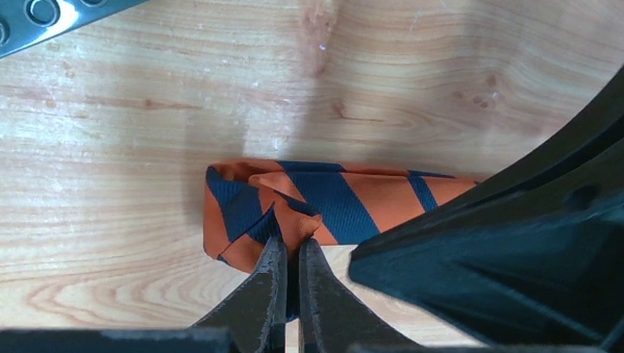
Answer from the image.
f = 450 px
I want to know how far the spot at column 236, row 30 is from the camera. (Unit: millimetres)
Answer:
Around 167 millimetres.
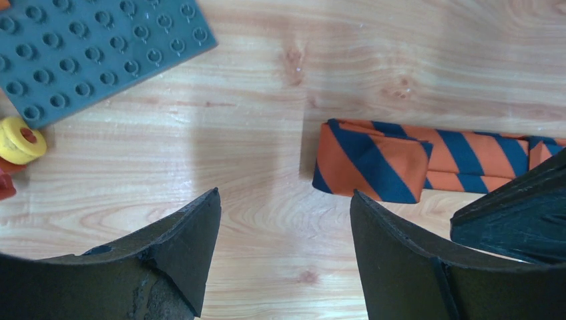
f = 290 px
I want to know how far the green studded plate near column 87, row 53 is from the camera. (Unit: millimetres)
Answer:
Around 176 millimetres.
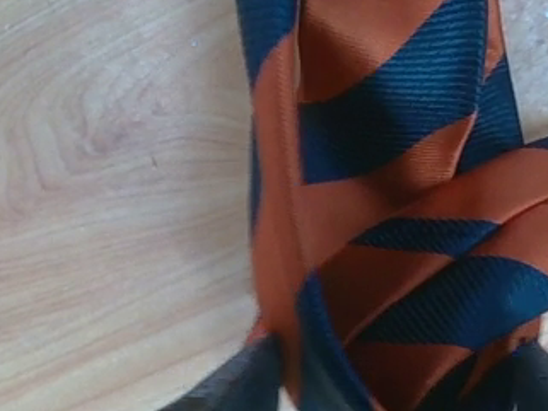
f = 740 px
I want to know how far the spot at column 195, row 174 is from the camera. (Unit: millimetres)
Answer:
Around 170 millimetres.
